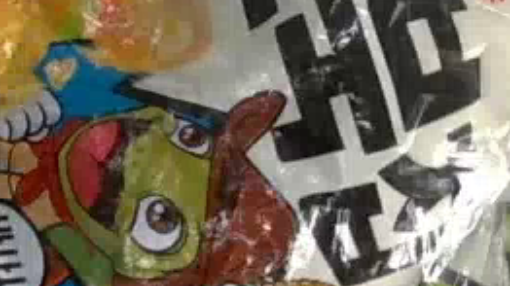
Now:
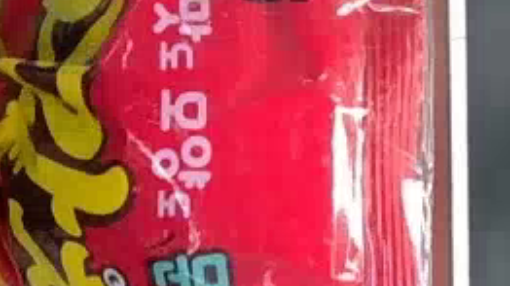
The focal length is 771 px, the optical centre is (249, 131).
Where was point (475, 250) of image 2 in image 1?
out of view
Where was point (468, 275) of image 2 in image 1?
out of view
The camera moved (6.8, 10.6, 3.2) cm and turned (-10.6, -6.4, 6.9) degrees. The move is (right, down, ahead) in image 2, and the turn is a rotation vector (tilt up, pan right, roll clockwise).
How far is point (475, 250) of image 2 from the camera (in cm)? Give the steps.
In image 1: out of view, so can't triangulate
Estimated depth ≈ 263.2 cm
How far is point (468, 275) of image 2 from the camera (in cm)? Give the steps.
In image 1: out of view, so can't triangulate
Estimated depth ≈ 260.5 cm
